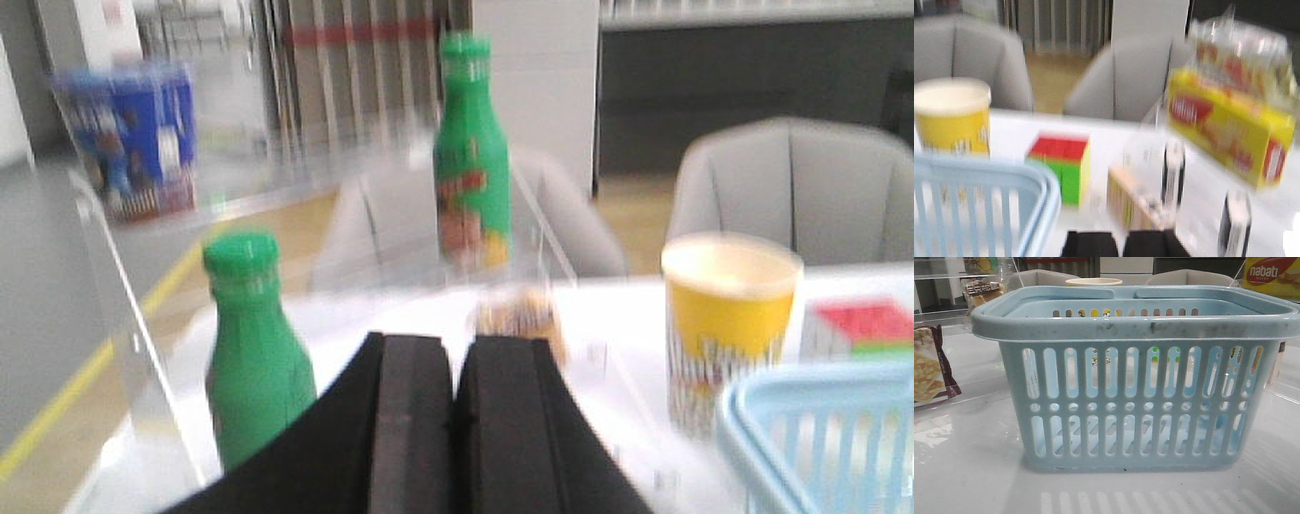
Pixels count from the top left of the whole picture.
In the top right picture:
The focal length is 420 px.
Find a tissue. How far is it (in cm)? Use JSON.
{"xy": [1234, 232], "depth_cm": 44.4}
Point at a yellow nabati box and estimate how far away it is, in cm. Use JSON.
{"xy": [1232, 128], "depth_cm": 49.9}
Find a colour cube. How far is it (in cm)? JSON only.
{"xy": [1061, 163], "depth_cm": 63.6}
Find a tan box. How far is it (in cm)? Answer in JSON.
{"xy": [1128, 197], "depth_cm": 58.5}
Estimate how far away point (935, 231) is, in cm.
47.9
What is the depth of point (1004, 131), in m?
0.89
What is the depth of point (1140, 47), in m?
1.10
